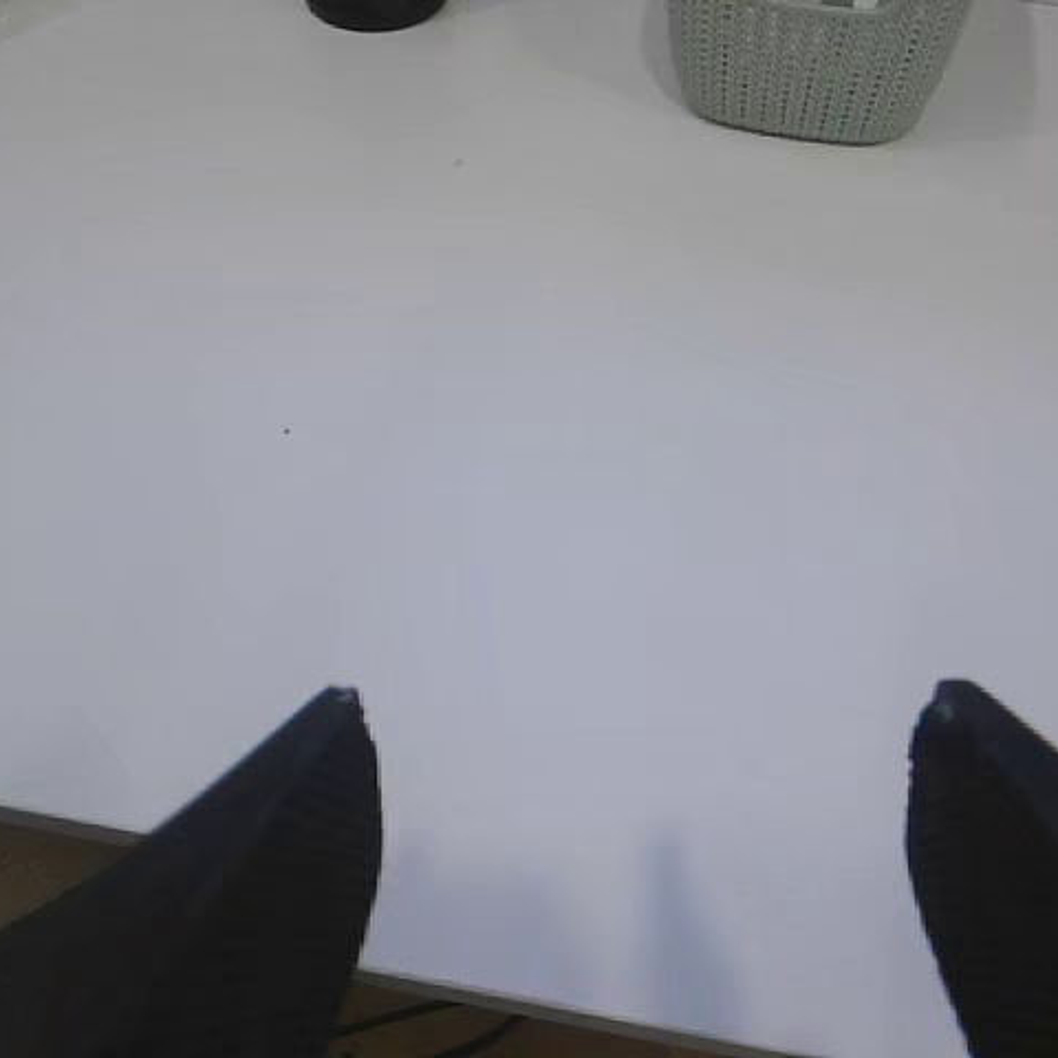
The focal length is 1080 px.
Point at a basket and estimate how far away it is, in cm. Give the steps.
Location: (816, 62)
Endpoints: (675, 72), (944, 72)
Apparent size = 944 − 675 = 269 px
Real size ≈ 13.2 cm
Depth = focal length × real size ÷ apparent size = 1080 × 13.2 ÷ 269 = 53.0 cm
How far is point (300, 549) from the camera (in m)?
0.387
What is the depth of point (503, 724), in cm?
34.9
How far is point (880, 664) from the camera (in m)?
0.368
